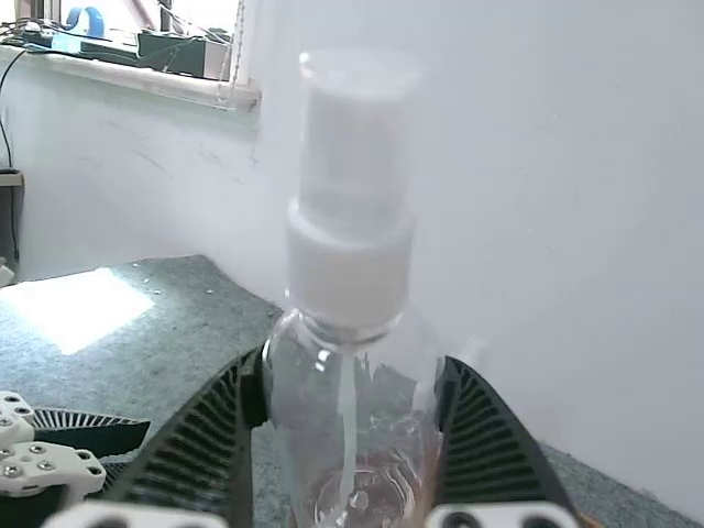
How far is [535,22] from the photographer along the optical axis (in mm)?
500

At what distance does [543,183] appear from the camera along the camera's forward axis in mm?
543

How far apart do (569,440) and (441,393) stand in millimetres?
547

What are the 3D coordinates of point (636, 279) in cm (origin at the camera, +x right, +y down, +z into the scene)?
(28.0, 1.5, 50.8)

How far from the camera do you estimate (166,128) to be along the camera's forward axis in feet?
2.865

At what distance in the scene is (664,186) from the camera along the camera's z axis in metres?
0.471

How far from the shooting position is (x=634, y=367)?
0.528 meters

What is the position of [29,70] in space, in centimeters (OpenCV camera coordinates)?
(-73.9, -43.1, 109.8)

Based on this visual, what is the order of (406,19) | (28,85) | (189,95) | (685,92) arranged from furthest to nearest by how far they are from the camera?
1. (28,85)
2. (189,95)
3. (406,19)
4. (685,92)

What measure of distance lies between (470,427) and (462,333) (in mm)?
566

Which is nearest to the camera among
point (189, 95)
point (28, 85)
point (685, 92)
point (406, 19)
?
point (685, 92)

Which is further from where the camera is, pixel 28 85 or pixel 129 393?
pixel 28 85

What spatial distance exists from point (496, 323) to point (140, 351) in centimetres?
43.4

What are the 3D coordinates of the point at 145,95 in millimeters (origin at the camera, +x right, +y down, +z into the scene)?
(-383, -301, 883)

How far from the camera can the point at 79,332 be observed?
0.608 m

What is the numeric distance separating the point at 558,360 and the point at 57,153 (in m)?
1.116

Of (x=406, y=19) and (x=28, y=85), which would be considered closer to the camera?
(x=406, y=19)

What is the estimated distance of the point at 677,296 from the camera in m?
0.486

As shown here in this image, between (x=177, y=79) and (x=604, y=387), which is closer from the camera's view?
(x=604, y=387)

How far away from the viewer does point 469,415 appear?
10.2 centimetres

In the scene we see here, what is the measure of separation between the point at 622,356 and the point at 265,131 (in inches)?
22.13

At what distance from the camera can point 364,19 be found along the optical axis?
61.3cm

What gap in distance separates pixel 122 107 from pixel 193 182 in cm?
22.1
